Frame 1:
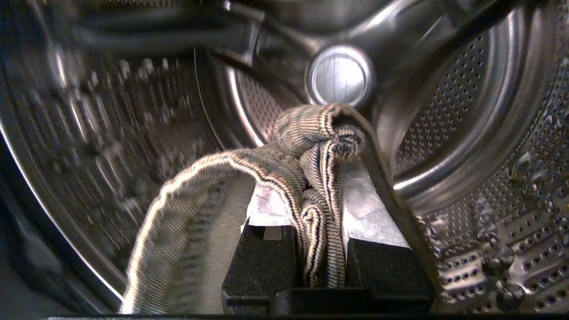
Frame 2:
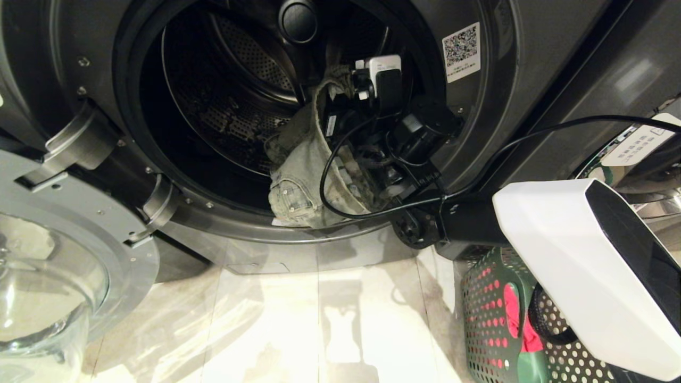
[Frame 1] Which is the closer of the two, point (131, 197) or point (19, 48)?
Point (19, 48) is nearer the lens.
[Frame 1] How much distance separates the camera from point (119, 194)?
Approximately 13.2 in.
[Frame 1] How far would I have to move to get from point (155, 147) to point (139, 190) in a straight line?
Best guess: 2.4 in.
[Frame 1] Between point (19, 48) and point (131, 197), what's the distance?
7.0 in or so.
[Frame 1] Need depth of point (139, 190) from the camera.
Point (139, 190) sits about 13.8 in away.
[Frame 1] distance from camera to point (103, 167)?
I'd estimate 13.0 in.
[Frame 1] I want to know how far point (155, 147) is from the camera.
I'd estimate 14.8 in.
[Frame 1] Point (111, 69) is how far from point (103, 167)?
It comes to 4.7 in.
